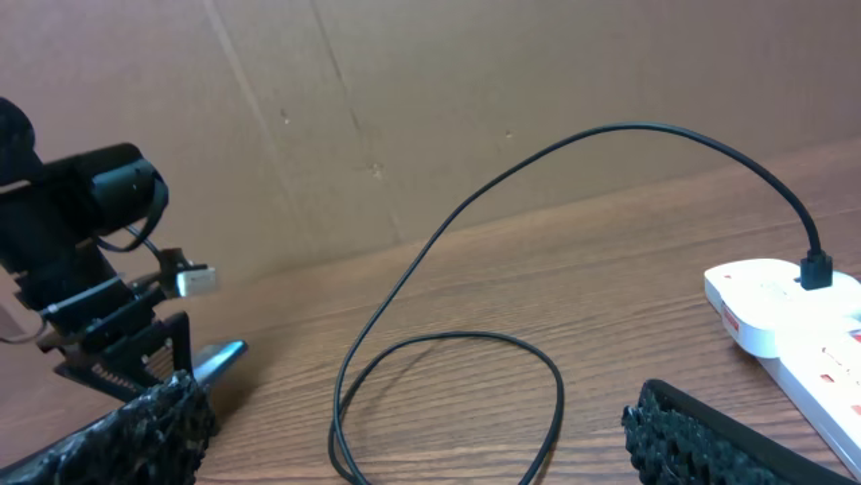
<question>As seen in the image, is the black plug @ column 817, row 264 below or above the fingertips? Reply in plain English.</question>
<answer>The black plug @ column 817, row 264 appears above the fingertips in the image.</answer>
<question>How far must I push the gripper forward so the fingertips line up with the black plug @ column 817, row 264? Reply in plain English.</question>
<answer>In the gripper's forward direction, the gap from the tips to the black plug @ column 817, row 264 measures 168 millimetres.</answer>
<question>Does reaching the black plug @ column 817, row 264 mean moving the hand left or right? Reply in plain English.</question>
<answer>To grasp the black plug @ column 817, row 264, the jaws have to slide right.</answer>
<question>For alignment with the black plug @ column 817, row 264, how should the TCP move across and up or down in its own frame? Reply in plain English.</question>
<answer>The sideways and vertical offset from the gripper's axis to the black plug @ column 817, row 264 is 242 millimetres right and 54 millimetres down.</answer>
